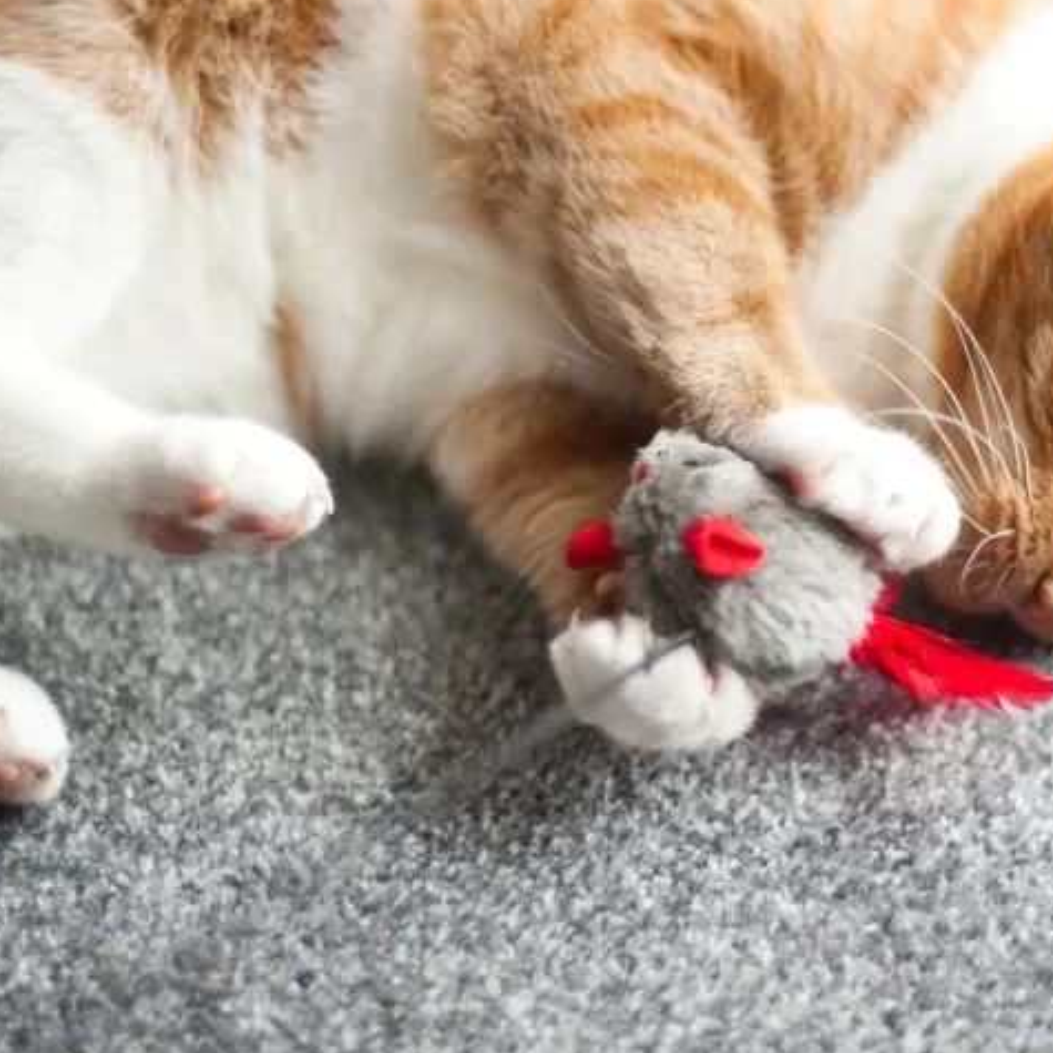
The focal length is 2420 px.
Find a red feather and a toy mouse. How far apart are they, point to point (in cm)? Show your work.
Red feather: at (947, 668), depth ≈ 50.4 cm
Toy mouse: at (772, 581), depth ≈ 46.3 cm
Gap in the image plane ≈ 4.2 cm
Depth gap = 50.4 − 46.3 = 4.1 cm
Total distance = √(gap in the image plane² + depth gap²) = √(4.2² + 4.1²) = 5.9 cm
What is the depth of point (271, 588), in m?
0.525
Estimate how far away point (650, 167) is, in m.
0.516
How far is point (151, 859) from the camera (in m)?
0.469
